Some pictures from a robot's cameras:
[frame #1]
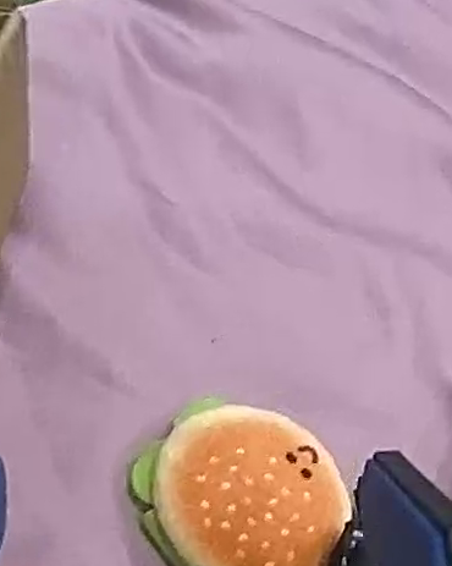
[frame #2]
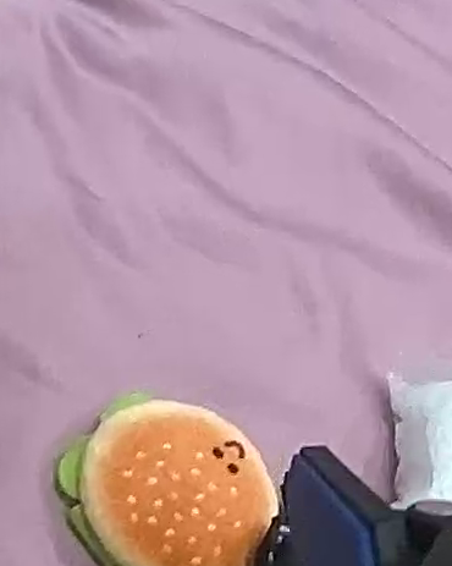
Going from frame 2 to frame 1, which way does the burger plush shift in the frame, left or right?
right
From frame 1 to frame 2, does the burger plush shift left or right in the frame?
left
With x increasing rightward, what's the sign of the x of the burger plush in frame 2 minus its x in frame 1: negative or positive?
negative
